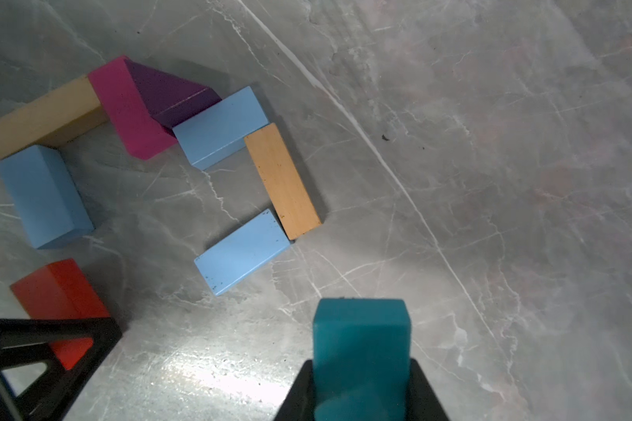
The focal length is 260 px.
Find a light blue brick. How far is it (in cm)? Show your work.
Location: (259, 241)
Edges: (204, 278), (280, 226)
Size in pixels = √((280 − 204)² + (278 − 226)²) = 92 px
Real size ≈ 6.1 cm
Depth = focal length × real size / size in pixels = 260 × 6.1 / 92 = 17.2 cm
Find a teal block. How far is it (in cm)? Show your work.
Location: (360, 329)
Edges: (314, 381), (407, 381)
Size in pixels = 407 − 314 = 93 px
Real size ≈ 2.8 cm
Depth = focal length × real size / size in pixels = 260 × 2.8 / 93 = 7.8 cm
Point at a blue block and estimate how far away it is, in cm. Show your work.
Location: (209, 135)
Edges: (183, 151), (261, 108)
Size in pixels = √((261 − 183)² + (151 − 108)²) = 89 px
Real size ≈ 6.1 cm
Depth = focal length × real size / size in pixels = 260 × 6.1 / 89 = 17.8 cm
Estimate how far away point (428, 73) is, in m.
0.208
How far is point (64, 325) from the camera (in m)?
0.143
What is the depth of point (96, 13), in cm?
20.0
